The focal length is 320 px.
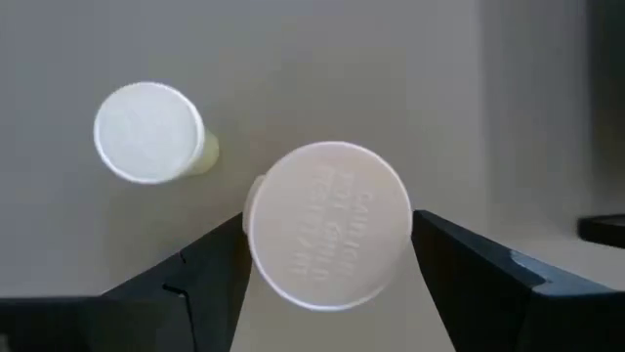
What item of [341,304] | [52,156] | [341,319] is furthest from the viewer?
[341,319]

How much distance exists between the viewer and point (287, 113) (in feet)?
0.414

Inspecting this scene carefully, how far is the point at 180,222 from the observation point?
12.2cm

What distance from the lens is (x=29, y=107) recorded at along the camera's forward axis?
11.2 centimetres

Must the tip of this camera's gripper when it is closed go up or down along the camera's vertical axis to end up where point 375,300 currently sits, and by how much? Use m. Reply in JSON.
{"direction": "down", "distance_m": 0.034}

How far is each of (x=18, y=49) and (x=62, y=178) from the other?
47 millimetres

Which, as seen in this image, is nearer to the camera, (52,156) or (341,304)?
(341,304)

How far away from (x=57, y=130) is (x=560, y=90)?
21.0cm

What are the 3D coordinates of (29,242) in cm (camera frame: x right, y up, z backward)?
(-10.0, -2.2, -11.3)

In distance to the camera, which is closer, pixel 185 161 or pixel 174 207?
pixel 185 161

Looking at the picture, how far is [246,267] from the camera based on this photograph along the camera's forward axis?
0.098 meters

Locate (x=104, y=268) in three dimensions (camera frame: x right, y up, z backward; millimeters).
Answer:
(-77, -33, -118)

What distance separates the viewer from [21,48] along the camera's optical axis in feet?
0.370

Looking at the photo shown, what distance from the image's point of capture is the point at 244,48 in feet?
0.404

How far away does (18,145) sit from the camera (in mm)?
112

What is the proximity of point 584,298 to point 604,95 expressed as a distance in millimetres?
153

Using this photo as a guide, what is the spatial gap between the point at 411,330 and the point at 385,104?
98 mm

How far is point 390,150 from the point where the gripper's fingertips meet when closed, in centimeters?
4.5

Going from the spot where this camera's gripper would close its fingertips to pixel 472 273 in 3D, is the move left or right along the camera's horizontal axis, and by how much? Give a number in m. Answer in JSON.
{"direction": "right", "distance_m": 0.026}

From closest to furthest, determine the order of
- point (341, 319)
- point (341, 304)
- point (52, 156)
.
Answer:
point (341, 304)
point (52, 156)
point (341, 319)

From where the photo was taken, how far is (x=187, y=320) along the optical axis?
0.061 meters

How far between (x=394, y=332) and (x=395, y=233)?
80mm

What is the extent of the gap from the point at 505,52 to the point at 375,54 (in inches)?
2.46

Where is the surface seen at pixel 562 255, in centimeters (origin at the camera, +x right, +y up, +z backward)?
(11.7, -3.7, -15.3)

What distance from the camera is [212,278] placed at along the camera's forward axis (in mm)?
72

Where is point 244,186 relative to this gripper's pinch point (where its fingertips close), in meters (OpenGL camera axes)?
(-0.038, 0.015, -0.016)
